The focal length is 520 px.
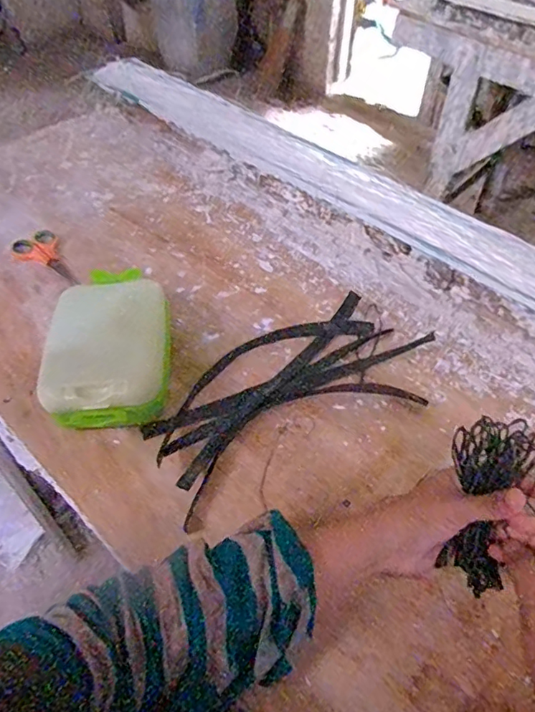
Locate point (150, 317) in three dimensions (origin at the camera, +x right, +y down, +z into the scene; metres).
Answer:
(-0.119, -0.039, 0.523)

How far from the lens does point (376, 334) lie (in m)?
0.597

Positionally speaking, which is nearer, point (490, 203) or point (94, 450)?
point (94, 450)

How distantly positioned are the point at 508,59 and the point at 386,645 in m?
1.393

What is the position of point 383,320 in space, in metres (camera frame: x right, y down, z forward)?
(0.138, -0.042, 0.614)

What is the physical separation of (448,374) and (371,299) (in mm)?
137

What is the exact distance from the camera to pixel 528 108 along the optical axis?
128.2 centimetres

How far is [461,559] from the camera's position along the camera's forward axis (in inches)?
15.29

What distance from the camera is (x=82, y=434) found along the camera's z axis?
507 millimetres

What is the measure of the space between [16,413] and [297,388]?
29.0 centimetres

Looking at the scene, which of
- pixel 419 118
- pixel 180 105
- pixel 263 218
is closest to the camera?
pixel 263 218

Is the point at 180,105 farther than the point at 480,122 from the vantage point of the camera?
No

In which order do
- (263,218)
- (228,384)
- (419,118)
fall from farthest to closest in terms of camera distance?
(419,118) > (263,218) > (228,384)

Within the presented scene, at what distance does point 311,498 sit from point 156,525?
0.140m

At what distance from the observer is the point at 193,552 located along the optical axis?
0.378m

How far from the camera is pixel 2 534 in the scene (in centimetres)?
119.6

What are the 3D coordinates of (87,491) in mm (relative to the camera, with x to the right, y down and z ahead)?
(-164, 124, 471)

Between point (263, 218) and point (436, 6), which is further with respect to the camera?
point (436, 6)

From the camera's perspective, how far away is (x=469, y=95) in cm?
137.3

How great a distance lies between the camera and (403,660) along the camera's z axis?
1.282ft

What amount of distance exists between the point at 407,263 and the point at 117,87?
63.2cm

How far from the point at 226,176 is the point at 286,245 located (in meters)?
0.188

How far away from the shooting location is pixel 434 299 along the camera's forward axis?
643mm
